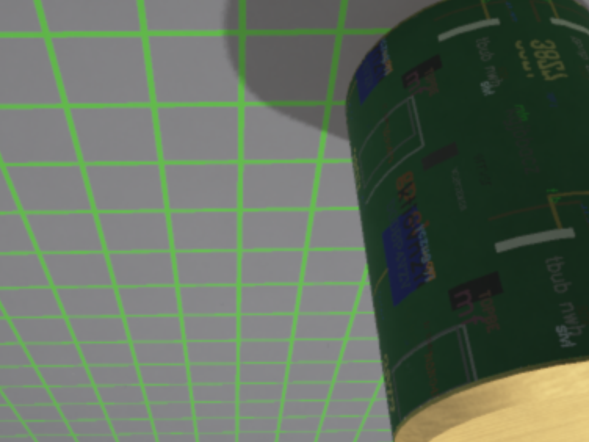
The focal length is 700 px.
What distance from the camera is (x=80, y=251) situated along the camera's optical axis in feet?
0.895

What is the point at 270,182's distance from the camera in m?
0.246

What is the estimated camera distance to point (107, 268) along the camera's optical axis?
28.4 centimetres

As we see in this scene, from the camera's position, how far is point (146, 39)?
0.631 ft

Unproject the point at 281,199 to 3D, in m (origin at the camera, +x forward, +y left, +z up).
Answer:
(0.255, 0.005, 0.008)

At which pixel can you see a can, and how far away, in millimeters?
(528, 249), 139 millimeters

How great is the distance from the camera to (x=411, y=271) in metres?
0.154

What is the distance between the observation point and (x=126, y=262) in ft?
0.923

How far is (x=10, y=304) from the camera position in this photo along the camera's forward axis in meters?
0.303

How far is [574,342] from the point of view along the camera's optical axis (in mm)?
126

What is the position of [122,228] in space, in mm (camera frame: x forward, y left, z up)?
(262, 65, -3)
